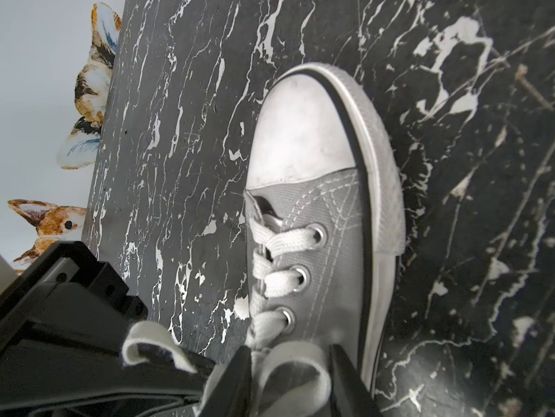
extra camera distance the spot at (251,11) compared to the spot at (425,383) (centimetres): 10.3
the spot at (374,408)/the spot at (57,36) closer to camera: spot at (374,408)
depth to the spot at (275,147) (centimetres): 11.5
